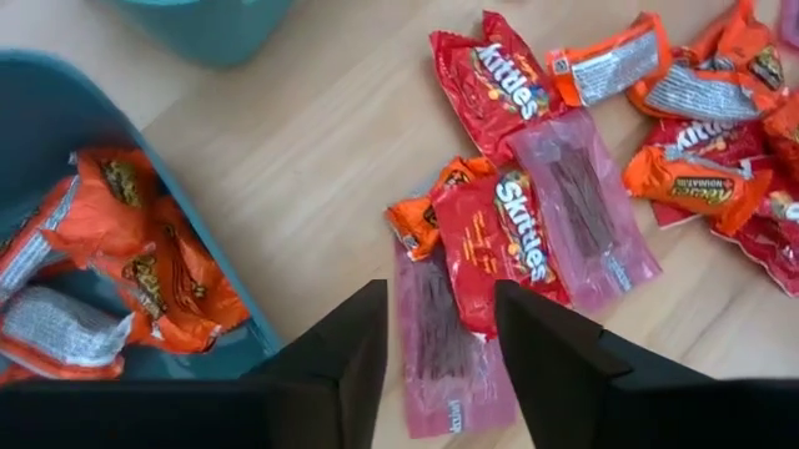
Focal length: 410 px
**Question:** How much higher or lower than the tool line is the pink wrapper seen at (436,337), as seen by the wrist camera? [cm]
**Answer:** Down by 7.3 cm.

**Question:** How much higher or lower than the tool line is the dark teal bowl seen at (50,149), as seen by the wrist camera? [cm]
**Answer:** Up by 2.8 cm.

**Question:** How much more must the gripper move forward for its fingers to be level with the pink wrapper seen at (436,337)? [cm]
**Answer:** 8.6 cm.

**Question:** Is the dark teal bowl seen at (50,149) right of the gripper or left of it?
**Answer:** Left.

**Question:** What is the depth gap between the gripper fingertips and the red packet seen at (507,237), along the approach direction only? [cm]
**Answer:** 10.5 cm.

**Question:** Sideways distance, fingertips to the red packet seen at (507,237)? [cm]
**Answer:** Right by 4.5 cm.

